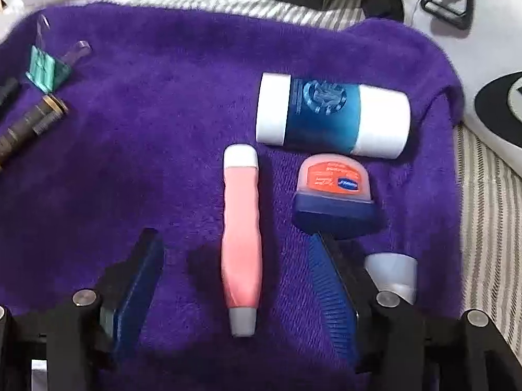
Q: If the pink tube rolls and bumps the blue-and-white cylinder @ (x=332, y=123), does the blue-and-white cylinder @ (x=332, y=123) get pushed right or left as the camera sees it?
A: right
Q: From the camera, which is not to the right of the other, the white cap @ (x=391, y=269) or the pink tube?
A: the pink tube
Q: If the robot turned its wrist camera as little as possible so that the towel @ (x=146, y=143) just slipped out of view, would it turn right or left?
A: right
